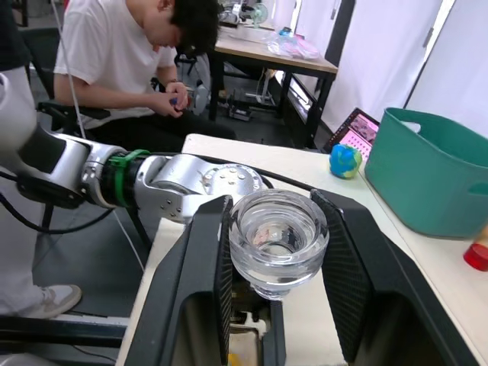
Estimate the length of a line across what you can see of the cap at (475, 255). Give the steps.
Actual size ≈ 4.1 cm
Edge pixels: (475, 242), (475, 268)
Size in the image = 268 - 242 = 26 px
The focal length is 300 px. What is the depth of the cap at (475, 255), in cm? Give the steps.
Depth = focal length × actual size / size in the image = 300 × 4.1 / 26 = 47.3 cm
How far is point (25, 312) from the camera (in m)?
0.938
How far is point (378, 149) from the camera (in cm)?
62.0
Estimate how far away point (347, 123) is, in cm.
116.5
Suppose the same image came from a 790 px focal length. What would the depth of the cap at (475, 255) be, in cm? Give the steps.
Depth = focal length × actual size / size in the image = 790 × 4.1 / 26 = 124.6 cm
